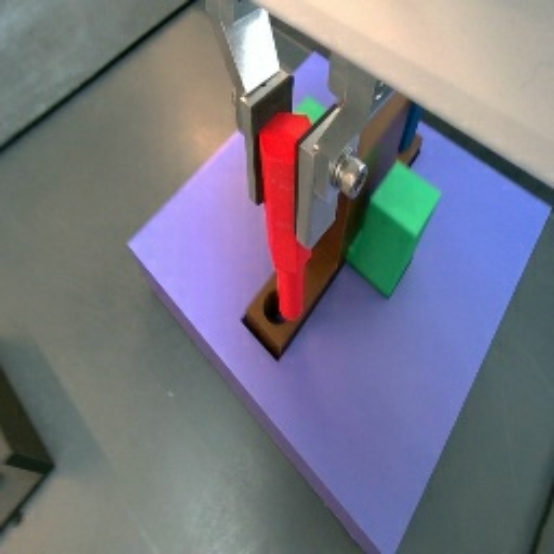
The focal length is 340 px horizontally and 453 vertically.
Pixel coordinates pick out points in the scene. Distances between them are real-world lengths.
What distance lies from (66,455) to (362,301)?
0.233 m

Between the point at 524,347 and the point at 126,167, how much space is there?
38.9 centimetres

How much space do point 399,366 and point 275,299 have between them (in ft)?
0.281

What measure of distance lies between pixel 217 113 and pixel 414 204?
0.260m

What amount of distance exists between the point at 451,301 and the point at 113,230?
295mm

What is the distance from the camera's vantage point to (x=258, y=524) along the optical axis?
9.03 inches

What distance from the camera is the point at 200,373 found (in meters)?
0.270

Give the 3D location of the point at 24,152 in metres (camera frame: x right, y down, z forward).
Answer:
(-0.271, -0.103, 0.368)

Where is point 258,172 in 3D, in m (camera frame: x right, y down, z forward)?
(-0.005, -0.034, 0.147)

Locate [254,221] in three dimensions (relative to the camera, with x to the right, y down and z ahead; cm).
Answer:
(-1.3, -3.1, 25.8)

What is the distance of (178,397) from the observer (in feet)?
0.864

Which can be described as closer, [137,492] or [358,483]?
[358,483]

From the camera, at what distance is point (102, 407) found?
0.262 metres

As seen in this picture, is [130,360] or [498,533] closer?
[498,533]

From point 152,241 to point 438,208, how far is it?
0.218 m

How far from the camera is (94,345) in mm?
282

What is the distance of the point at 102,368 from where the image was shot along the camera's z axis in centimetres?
27.4

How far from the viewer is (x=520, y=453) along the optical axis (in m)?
0.241

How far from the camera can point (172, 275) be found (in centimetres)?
24.2

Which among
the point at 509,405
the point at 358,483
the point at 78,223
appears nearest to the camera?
the point at 358,483

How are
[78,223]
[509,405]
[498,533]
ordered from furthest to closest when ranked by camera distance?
[78,223] → [509,405] → [498,533]

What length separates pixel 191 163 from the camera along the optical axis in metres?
0.354

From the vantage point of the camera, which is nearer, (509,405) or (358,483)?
(358,483)
